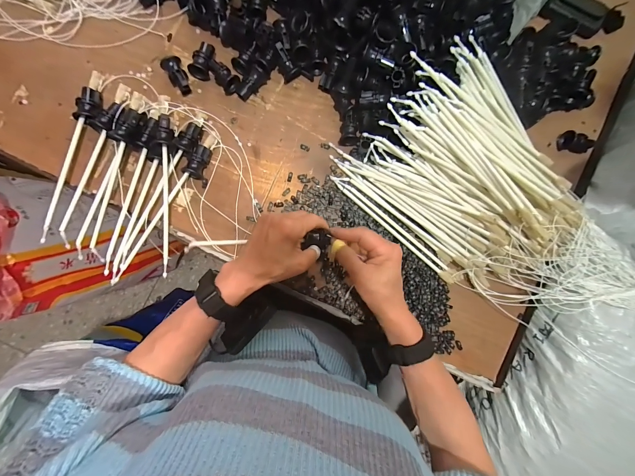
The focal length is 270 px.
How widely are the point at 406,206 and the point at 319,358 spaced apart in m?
0.257

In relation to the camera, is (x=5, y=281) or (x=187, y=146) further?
(x=5, y=281)

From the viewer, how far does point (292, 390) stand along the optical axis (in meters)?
0.249

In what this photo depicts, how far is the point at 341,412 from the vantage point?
0.238 metres

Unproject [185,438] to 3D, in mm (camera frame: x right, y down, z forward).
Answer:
(-91, 139, 187)

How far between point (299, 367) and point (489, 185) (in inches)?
13.63

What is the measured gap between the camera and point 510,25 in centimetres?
39.7

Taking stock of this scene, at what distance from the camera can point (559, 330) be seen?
15.84 inches

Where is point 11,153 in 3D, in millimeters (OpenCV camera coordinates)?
(-432, -120, 381)

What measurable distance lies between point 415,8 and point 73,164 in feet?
1.724

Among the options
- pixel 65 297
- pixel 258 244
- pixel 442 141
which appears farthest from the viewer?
pixel 65 297

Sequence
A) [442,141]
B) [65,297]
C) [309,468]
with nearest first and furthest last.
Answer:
1. [309,468]
2. [442,141]
3. [65,297]

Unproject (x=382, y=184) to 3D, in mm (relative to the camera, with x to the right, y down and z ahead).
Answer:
(100, -82, 413)

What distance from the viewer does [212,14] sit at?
0.393m

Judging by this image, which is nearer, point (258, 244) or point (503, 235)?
point (258, 244)

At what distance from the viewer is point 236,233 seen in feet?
1.319

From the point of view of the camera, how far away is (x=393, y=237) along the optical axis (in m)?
0.418

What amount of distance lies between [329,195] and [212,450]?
32.9cm

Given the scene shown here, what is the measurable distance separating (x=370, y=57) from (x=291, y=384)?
0.409 metres

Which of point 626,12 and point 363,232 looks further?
point 626,12

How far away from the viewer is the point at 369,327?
35.2cm

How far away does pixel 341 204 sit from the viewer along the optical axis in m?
0.419

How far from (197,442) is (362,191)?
351 mm
